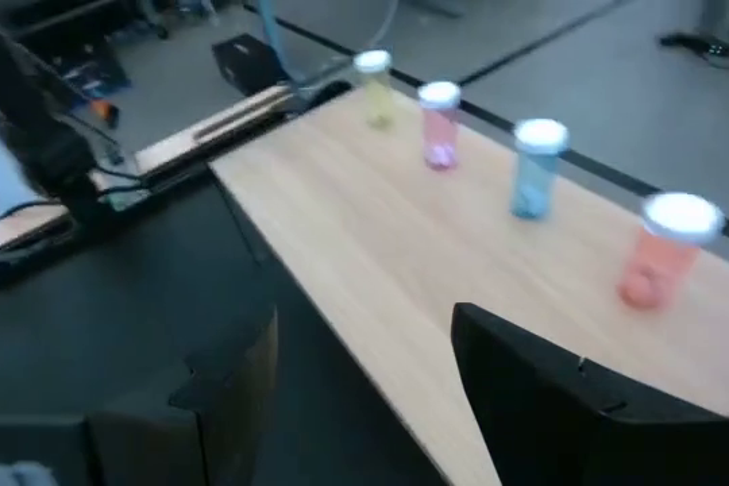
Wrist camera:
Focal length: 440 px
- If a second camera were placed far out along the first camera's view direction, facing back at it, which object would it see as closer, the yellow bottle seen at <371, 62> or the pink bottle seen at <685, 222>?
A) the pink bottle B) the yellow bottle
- B
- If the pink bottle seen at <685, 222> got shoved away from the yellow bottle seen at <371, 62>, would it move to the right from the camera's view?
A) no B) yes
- B
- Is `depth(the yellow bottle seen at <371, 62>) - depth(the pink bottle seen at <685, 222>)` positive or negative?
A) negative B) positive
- B
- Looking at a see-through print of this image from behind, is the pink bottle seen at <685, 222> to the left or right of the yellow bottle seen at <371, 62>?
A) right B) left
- B
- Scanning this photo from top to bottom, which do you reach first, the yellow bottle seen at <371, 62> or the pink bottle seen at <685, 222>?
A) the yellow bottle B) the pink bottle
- A
